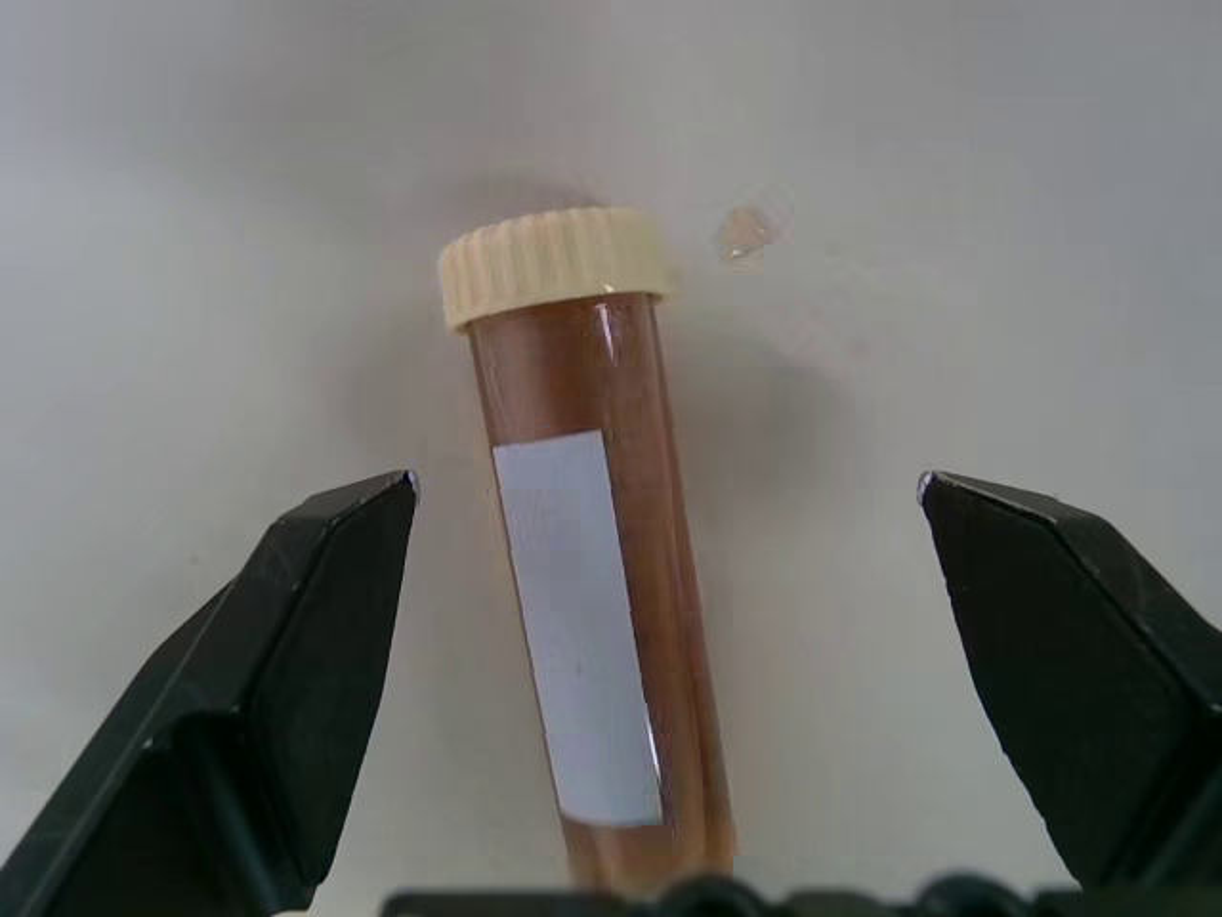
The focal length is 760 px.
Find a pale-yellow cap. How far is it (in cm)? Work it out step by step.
Pixel: (579, 253)
Edges: (441, 281), (661, 244)
Size in the image = √((661 - 441)² + (281 - 244)²) = 223 px
True size ≈ 3.5 cm
Distance from the camera = focal length × true size / size in the image = 760 × 3.5 / 223 = 11.9 cm
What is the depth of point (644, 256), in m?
0.114
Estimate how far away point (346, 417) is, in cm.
13.0
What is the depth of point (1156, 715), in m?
0.062
